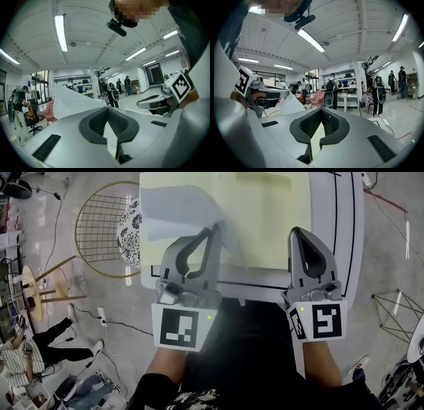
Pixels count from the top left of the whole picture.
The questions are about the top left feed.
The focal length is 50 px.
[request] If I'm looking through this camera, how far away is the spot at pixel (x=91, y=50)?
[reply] The camera is 1.91 m from the spot at pixel (x=91, y=50).
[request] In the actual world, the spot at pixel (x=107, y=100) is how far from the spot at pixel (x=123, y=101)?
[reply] Around 1.35 m.
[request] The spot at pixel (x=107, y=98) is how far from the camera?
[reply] Roughly 2.11 m from the viewpoint.
